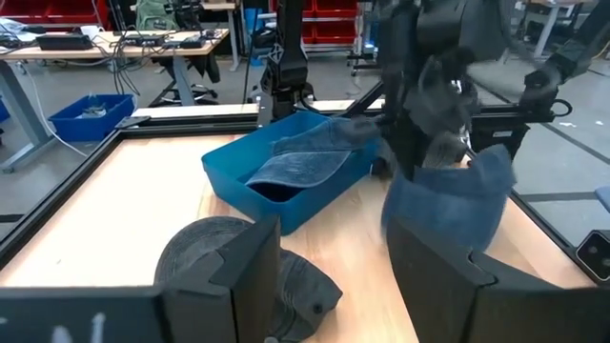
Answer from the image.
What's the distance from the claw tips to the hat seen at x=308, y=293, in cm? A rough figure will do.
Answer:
21 centimeters
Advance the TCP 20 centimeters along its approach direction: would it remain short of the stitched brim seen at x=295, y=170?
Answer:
Yes
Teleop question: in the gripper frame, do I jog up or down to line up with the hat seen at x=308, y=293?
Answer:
Down
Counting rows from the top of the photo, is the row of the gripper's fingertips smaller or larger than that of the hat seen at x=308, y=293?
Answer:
Smaller
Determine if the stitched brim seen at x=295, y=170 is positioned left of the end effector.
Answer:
Yes
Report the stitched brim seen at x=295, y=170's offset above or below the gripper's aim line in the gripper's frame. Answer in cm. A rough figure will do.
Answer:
Down by 10 centimeters
